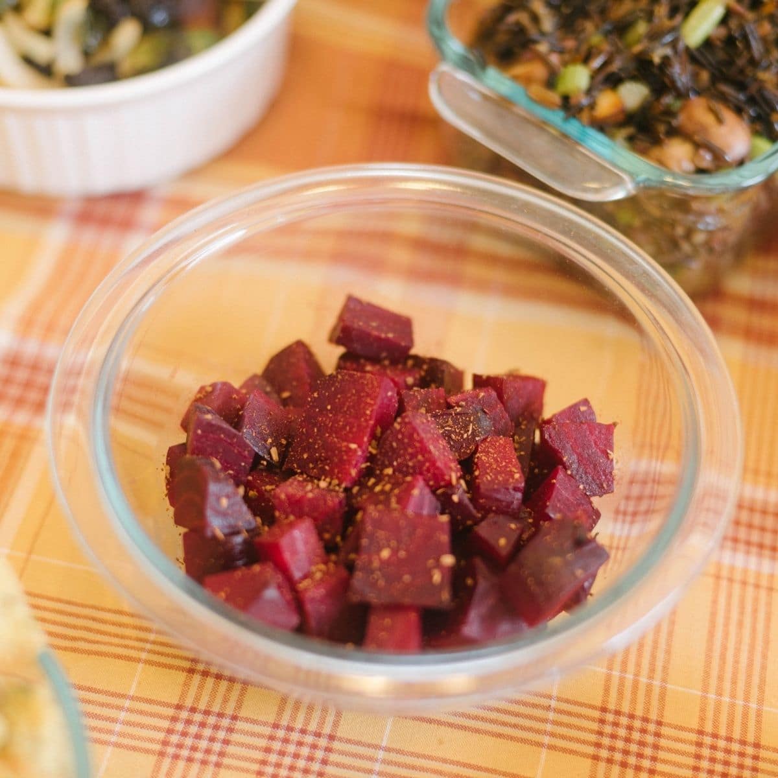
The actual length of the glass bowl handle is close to 2.4 in.
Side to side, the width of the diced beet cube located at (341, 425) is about 0.7 in.
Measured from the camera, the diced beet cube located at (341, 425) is 13.1 in away.
